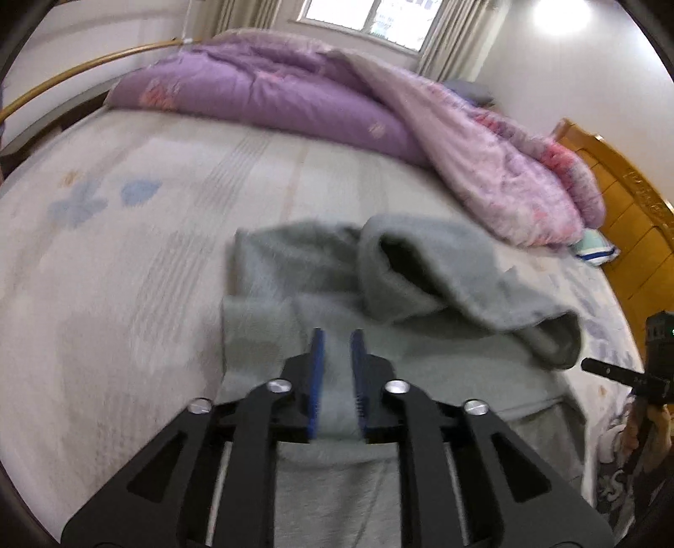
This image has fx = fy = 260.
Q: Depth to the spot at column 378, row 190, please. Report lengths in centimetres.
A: Approx. 40.5 cm
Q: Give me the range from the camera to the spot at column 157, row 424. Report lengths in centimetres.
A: Approx. 12.2 cm
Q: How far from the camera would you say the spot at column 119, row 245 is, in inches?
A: Approx. 7.4 in
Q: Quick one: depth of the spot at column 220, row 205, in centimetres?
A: Approx. 26.8 cm
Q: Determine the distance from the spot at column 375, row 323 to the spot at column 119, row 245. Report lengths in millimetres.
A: Approx. 254 mm
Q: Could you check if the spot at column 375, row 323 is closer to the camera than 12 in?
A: Yes
